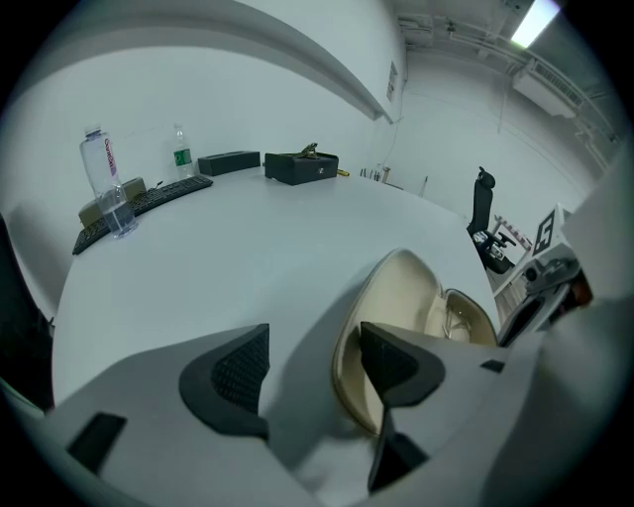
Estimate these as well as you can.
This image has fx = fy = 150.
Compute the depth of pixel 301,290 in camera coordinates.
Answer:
approximately 153 millimetres
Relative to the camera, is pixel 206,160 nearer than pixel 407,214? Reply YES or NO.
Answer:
NO
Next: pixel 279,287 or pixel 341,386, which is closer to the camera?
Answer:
pixel 341,386
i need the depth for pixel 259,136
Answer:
approximately 667 millimetres
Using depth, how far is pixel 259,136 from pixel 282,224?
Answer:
approximately 770 millimetres
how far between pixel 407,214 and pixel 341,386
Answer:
approximately 420 millimetres
